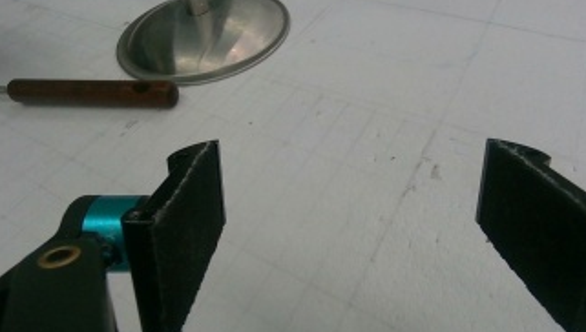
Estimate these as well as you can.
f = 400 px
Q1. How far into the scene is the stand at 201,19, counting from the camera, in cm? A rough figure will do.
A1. roughly 33 cm

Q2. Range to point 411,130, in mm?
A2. roughly 238 mm

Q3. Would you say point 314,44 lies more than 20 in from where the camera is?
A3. no

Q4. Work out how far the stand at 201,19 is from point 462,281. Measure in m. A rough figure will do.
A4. roughly 0.27 m

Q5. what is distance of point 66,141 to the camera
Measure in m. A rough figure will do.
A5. roughly 0.27 m

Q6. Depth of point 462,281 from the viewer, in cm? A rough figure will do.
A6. roughly 18 cm

